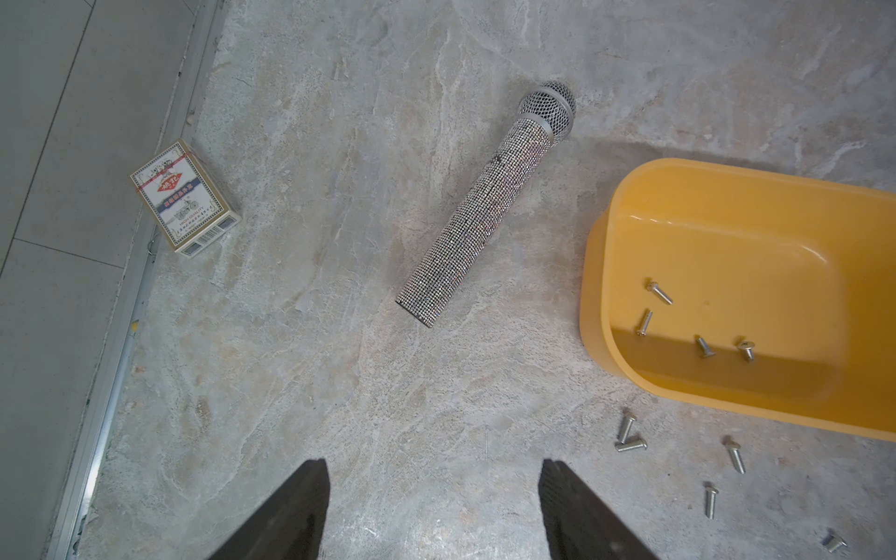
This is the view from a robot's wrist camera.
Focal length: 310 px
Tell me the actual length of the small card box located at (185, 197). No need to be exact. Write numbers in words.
nine centimetres
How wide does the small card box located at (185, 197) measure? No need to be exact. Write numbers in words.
five centimetres
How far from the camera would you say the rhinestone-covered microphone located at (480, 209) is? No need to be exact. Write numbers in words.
twenty-five centimetres
